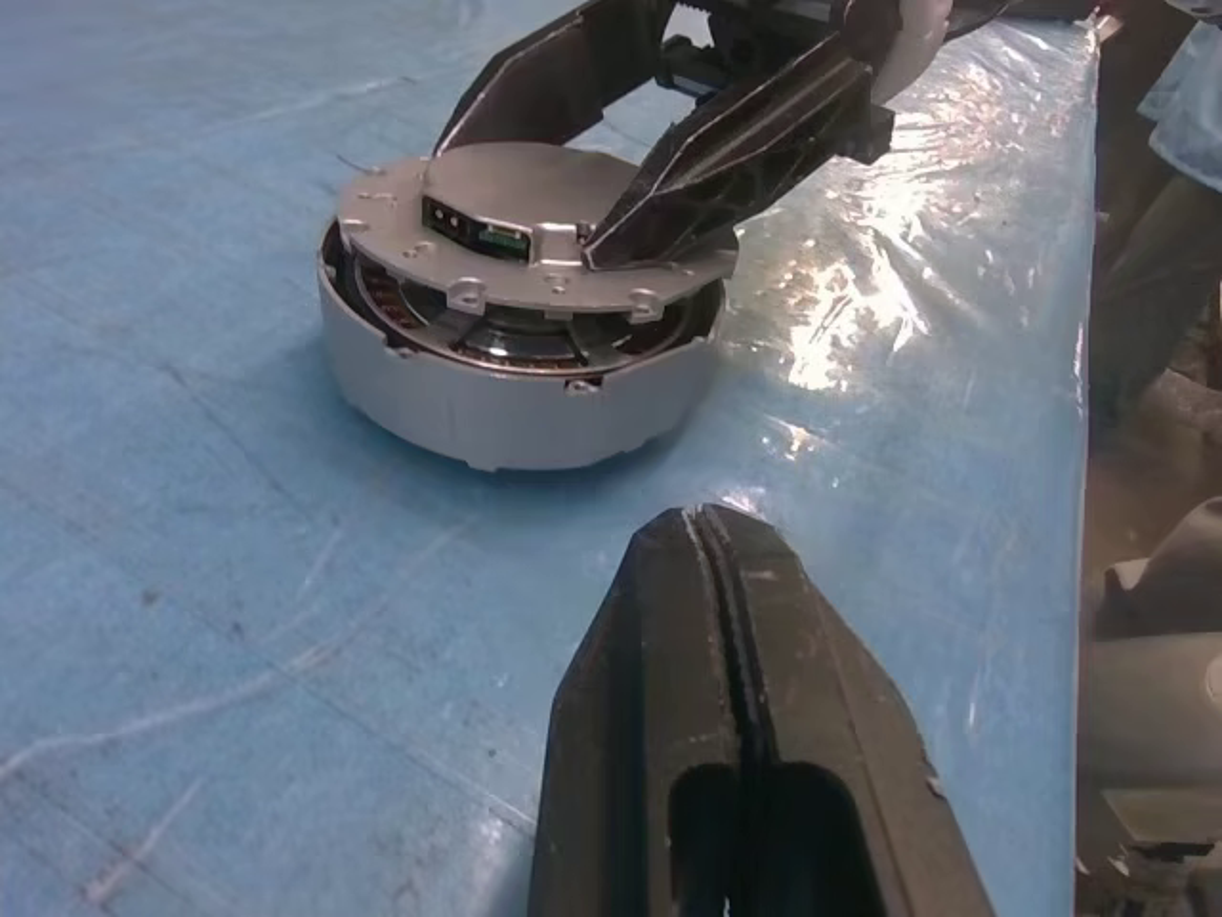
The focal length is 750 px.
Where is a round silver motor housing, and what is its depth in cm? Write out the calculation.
Position in the image: (499, 354)
Endpoints: (323, 306), (720, 306)
Apparent span = 720 - 323 = 397 px
Physical span: about 8.2 cm
Distance = focal length * physical span / apparent span = 750 * 8.2 / 397 = 15.5 cm
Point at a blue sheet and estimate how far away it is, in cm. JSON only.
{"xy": [291, 631], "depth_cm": 13.2}
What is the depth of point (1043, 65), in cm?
59.7
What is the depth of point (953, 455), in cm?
21.5
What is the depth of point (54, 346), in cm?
17.3
